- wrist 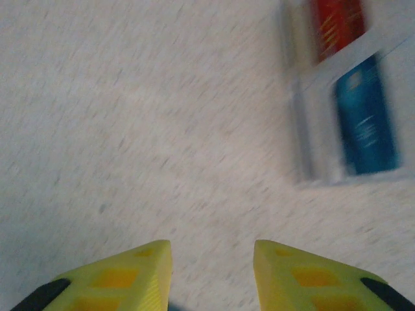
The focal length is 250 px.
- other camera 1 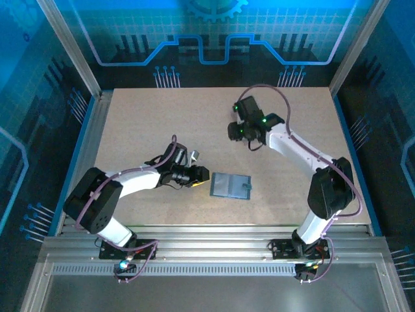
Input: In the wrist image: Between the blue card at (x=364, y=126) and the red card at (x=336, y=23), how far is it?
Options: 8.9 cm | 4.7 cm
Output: 8.9 cm
